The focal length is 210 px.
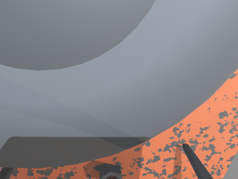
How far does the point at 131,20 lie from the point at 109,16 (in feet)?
0.042

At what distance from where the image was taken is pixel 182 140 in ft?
0.529

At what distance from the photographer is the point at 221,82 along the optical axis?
0.384 ft

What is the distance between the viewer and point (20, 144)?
12.0cm

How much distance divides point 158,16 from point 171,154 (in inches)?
4.10

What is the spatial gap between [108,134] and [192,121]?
67 mm

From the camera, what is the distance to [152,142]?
0.158m

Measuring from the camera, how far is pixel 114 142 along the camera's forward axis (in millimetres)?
125

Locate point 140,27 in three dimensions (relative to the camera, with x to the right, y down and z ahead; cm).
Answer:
(1.2, -3.5, 12.0)

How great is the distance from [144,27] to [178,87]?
0.038m

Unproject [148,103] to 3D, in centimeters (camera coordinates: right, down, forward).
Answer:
(1.7, 0.8, 12.4)

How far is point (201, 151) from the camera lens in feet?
0.552

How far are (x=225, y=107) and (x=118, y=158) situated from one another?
0.087 m

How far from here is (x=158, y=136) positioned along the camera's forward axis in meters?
0.157

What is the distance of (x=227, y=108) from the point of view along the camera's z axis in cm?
15.5

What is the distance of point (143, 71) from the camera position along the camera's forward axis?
124 millimetres

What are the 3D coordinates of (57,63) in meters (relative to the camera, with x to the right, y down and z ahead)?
(-0.036, -0.015, 0.121)
